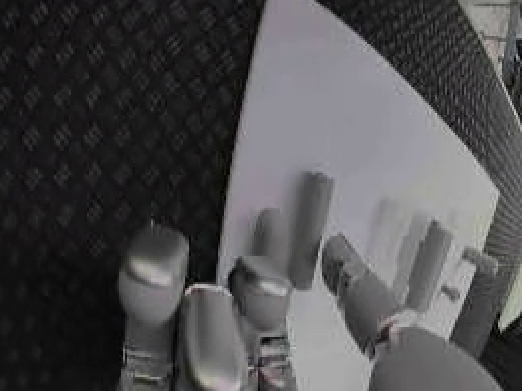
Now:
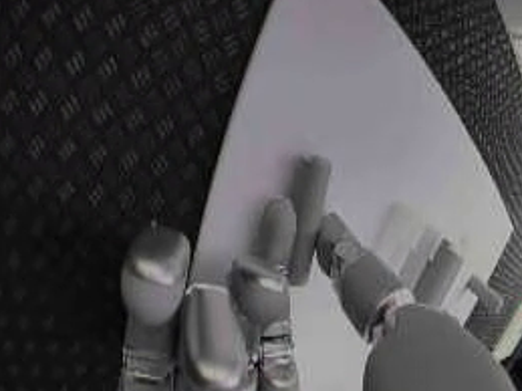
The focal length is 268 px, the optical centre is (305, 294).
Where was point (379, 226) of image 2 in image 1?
[373, 219]
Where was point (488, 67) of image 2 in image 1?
[453, 53]
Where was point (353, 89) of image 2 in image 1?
[335, 108]
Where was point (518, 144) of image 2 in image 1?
[492, 114]
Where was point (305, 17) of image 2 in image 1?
[287, 55]
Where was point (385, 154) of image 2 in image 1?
[371, 156]
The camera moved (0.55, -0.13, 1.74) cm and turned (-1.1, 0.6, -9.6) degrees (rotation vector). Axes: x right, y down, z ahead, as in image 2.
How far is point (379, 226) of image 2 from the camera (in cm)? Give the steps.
Match in image 1: (373, 219)
Lens distortion: too large to triangulate
Depth by eye: about 16.0 cm
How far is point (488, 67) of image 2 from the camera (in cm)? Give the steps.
Match in image 1: (453, 53)
Lens distortion: too large to triangulate
Depth by eye: about 14.8 cm
